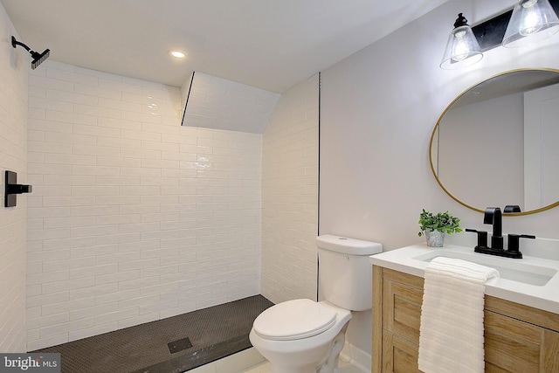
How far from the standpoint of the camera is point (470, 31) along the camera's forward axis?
1283 mm

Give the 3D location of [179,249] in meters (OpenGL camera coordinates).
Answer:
(-0.97, -0.61, -2.61)

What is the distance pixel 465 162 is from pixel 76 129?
2.76 meters

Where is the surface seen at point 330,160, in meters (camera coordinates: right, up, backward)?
(0.42, 0.21, -2.20)

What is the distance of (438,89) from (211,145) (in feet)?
6.74

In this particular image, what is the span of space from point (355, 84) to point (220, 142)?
4.89ft

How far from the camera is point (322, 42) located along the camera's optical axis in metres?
1.85

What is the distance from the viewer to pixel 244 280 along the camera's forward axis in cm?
296

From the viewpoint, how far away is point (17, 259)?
1.76 metres

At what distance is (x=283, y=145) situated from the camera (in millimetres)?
2730

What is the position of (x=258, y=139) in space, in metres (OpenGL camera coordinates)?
(-0.24, 0.54, -3.09)

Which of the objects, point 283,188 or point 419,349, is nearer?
point 419,349

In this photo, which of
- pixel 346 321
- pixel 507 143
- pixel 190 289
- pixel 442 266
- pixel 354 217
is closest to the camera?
pixel 442 266

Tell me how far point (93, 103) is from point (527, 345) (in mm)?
2966

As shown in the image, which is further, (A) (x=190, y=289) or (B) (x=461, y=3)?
(A) (x=190, y=289)

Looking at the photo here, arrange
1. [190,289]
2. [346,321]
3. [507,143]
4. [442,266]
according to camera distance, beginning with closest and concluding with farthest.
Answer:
[442,266]
[507,143]
[346,321]
[190,289]

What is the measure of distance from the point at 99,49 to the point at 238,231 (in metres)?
1.99

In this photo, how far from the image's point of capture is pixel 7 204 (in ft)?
4.99

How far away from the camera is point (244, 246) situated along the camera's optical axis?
9.75 ft

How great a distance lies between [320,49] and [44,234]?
2.50 meters

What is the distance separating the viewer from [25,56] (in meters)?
1.91

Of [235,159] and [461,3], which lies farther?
[235,159]

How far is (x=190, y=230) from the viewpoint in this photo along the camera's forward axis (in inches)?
105
